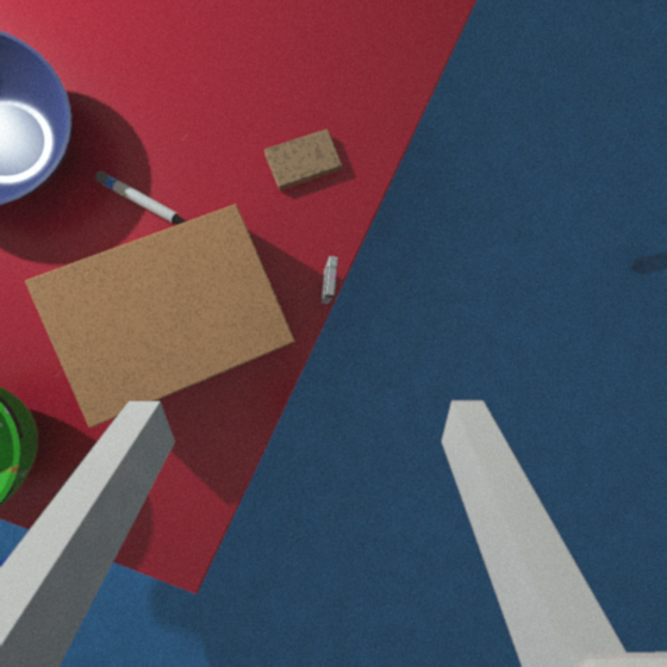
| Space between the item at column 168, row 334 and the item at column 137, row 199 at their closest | 0.5 in |
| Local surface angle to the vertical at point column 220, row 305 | 90 degrees |
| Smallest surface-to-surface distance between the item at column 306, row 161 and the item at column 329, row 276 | 3.4 in |
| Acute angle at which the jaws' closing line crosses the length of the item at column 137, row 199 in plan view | 29 degrees |
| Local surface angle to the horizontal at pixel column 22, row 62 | 51 degrees |
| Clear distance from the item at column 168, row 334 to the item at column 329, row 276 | 1.4 in |
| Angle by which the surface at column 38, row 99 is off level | 33 degrees |
